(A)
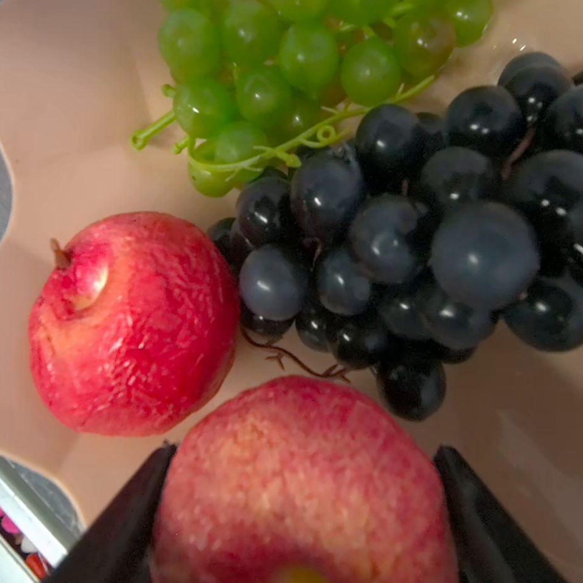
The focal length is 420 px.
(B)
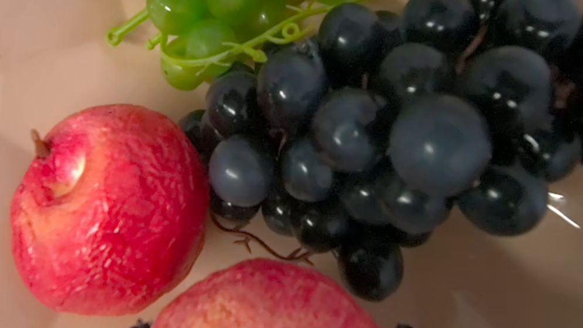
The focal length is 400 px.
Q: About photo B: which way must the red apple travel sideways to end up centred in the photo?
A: right
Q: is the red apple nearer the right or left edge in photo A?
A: left
